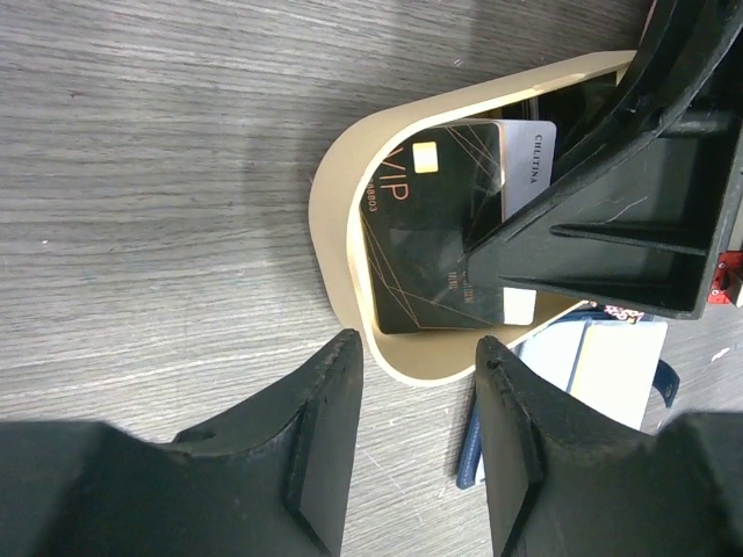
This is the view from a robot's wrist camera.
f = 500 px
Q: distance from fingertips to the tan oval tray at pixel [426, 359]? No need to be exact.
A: 0.05 m
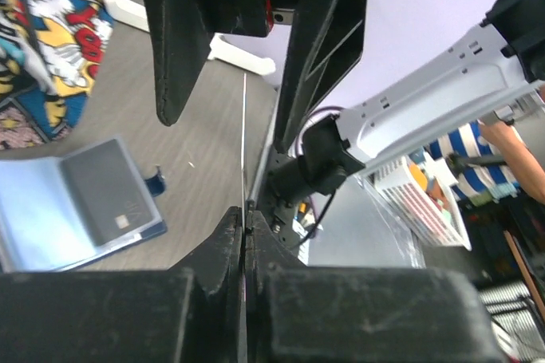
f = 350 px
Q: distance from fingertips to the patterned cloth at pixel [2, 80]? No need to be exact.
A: 0.27 m
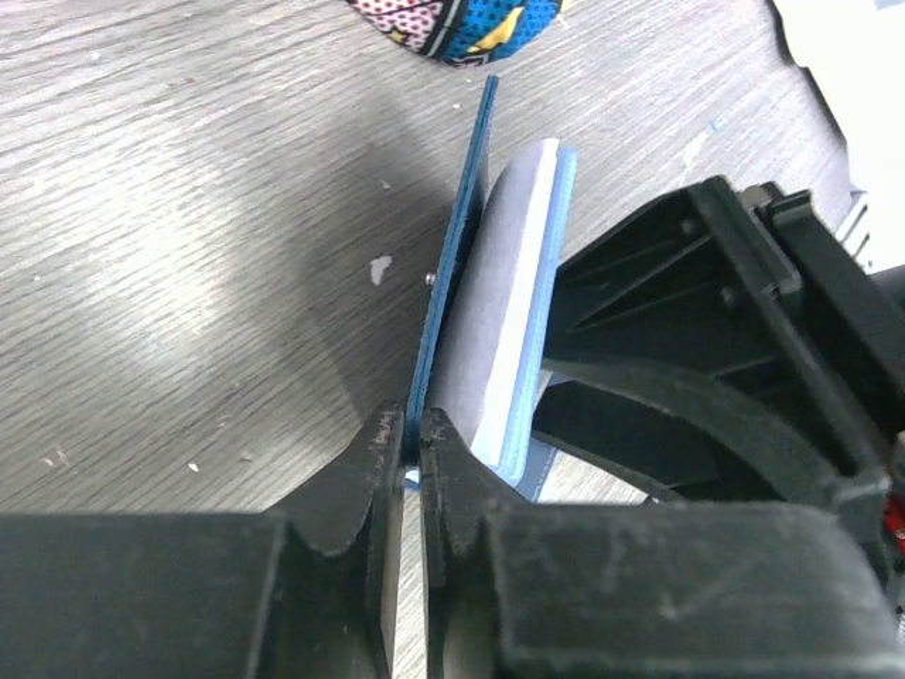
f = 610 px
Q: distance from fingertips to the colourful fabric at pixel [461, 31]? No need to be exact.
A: 0.12 m
